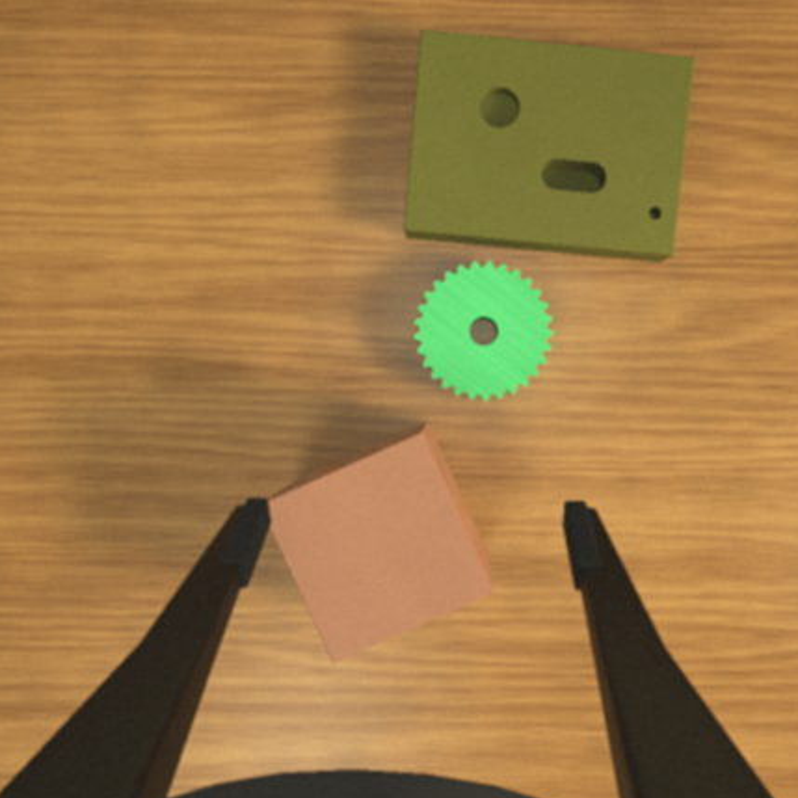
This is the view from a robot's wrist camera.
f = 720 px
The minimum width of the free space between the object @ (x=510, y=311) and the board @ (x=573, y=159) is 0.9cm.
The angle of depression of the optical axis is 85 deg.
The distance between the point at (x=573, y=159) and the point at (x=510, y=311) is 6.3cm.
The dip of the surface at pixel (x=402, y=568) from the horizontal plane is 0 deg.
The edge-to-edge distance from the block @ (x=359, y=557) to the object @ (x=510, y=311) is 1.5cm.
